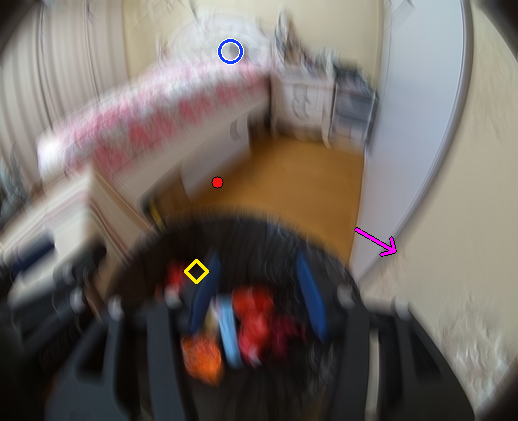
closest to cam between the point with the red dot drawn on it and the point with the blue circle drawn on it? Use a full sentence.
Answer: Between the point with the red dot drawn on it and the point with the blue circle drawn on it, the lens is nearest to the point with the red dot drawn on it.
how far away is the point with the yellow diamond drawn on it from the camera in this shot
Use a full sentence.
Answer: The z-distance from the camera to the point with the yellow diamond drawn on it is 29.0 cm.
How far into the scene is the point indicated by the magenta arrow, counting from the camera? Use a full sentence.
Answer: In camera coordinates, the point indicated by the magenta arrow has a depth of 33.0 cm.
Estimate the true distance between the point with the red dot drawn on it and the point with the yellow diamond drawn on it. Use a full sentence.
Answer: The segment joining the point with the red dot drawn on it and the point with the yellow diamond drawn on it has a length of 101.1 cm.
